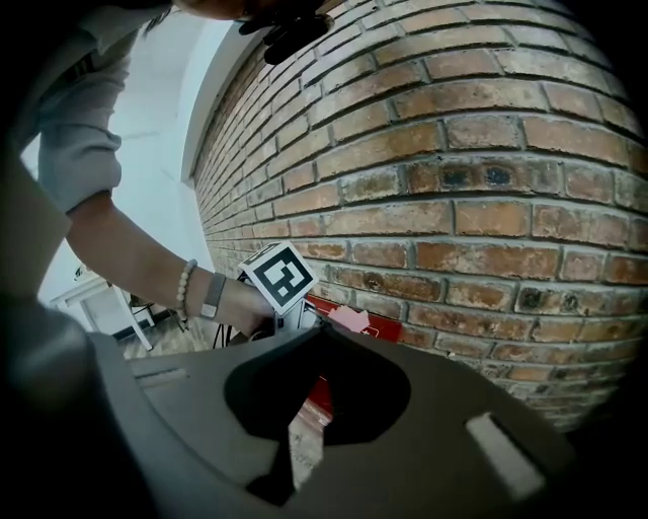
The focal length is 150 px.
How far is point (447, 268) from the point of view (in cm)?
20.3

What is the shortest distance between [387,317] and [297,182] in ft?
1.218

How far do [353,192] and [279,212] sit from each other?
0.789 ft

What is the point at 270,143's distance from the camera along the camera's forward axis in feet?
1.189

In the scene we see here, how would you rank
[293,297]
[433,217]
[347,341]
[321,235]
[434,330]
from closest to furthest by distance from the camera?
1. [347,341]
2. [293,297]
3. [433,217]
4. [434,330]
5. [321,235]

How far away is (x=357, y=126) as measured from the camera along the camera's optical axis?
0.217 m

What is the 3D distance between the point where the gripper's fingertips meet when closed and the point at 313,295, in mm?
342

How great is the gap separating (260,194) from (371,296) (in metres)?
0.448

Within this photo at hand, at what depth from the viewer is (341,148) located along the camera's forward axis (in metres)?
0.251

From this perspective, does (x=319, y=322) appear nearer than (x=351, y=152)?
Yes

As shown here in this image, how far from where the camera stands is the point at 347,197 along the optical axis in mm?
277

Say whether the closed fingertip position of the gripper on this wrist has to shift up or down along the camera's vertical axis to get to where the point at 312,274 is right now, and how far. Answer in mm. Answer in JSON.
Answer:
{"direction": "up", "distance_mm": 31}

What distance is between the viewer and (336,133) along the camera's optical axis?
0.803 feet

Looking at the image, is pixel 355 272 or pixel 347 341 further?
pixel 355 272

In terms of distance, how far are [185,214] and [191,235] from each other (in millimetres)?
241

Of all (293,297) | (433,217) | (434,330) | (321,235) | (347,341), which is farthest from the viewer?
(321,235)

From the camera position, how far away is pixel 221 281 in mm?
155

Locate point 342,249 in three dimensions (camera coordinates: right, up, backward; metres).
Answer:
(0.037, 0.013, -0.323)

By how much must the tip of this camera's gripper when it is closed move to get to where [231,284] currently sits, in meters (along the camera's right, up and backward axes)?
(-0.104, 0.019, -0.057)

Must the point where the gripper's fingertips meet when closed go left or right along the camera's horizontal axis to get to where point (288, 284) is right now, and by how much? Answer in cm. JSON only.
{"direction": "left", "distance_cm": 3.5}

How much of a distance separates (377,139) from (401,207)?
11.9 cm

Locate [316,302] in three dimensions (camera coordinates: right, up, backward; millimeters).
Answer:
(-22, -119, -378)

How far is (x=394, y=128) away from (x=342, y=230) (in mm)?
204

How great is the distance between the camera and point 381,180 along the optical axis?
229 millimetres

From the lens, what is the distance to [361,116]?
20.5cm

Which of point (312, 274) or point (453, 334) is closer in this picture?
point (312, 274)

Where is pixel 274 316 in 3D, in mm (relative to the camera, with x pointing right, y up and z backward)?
(-56, -68, -159)
